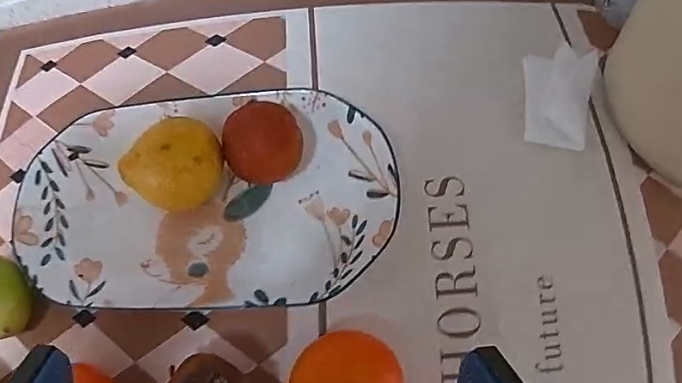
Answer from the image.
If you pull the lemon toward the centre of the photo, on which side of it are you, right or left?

right

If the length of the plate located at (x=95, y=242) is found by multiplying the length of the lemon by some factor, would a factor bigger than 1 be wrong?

no

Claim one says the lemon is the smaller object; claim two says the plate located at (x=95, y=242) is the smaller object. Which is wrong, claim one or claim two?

claim two

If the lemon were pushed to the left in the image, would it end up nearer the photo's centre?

no

